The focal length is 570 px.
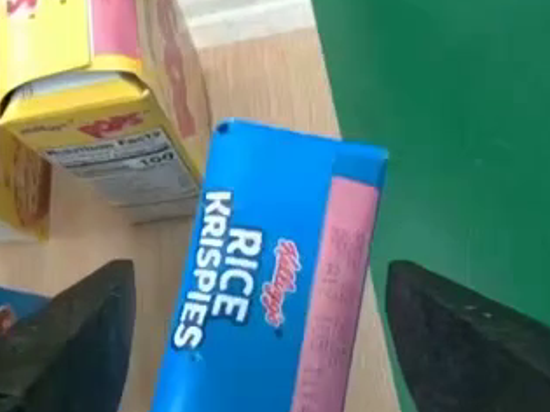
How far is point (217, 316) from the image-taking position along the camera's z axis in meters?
0.115

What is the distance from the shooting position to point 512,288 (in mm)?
382

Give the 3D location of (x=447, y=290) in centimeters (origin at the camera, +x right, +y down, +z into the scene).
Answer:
(2.7, 1.3, 9.3)

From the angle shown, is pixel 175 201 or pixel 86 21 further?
pixel 175 201

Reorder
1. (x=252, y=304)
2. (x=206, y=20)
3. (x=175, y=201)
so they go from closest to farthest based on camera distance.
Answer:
(x=252, y=304)
(x=175, y=201)
(x=206, y=20)

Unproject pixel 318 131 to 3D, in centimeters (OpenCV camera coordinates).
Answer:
(1.9, -3.3, 25.7)

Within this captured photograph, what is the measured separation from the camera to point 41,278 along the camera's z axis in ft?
0.796

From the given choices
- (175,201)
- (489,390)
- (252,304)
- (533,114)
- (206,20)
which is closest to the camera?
(489,390)

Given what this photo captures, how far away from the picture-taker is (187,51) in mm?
219

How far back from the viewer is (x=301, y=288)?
0.117 meters

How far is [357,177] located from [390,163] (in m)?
0.290

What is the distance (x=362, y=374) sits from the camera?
23.0 centimetres

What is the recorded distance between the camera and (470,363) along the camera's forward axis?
8.1 cm

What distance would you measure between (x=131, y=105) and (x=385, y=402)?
0.512 ft

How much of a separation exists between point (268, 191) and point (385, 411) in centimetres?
14.0

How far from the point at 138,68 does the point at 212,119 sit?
127 mm

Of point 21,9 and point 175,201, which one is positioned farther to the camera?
point 175,201

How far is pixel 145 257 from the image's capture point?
244 mm

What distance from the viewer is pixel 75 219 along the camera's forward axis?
0.818 feet

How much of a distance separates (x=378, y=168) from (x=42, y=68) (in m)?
0.081

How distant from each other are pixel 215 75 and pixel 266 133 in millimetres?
148

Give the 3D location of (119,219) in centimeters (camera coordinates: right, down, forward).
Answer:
(-7.0, 0.6, 24.9)
